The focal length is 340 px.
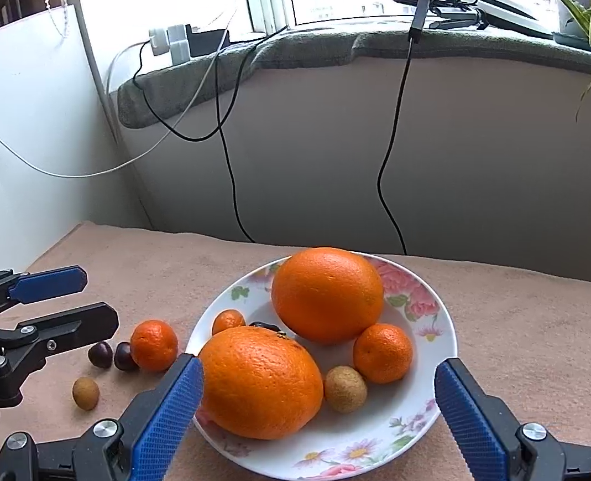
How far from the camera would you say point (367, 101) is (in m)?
0.363

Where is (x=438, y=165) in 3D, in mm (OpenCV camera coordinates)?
(167, -91, 372)

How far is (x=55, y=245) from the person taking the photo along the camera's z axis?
0.474 metres

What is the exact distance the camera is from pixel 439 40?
11.40 inches

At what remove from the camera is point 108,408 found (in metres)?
0.224

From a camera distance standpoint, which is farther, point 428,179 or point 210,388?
point 428,179

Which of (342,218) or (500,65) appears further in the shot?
(342,218)

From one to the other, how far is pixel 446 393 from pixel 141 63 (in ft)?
2.209

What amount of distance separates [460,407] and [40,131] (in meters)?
0.622

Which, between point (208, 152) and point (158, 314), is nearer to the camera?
point (158, 314)

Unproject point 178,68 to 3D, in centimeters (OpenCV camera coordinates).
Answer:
(-17.4, -25.4, 43.5)

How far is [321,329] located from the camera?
0.207 metres

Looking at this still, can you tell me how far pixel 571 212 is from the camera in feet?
1.054

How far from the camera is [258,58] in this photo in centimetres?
36.9

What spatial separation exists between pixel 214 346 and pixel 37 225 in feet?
1.565

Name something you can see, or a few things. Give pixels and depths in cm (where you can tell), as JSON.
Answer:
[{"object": "flowered white plate", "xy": [431, 357]}, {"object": "tan longan", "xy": [345, 389], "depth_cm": 18.0}, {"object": "small mandarin", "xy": [382, 353], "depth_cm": 18.5}]

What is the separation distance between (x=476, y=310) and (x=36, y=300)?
325 millimetres

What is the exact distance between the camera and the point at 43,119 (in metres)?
0.422
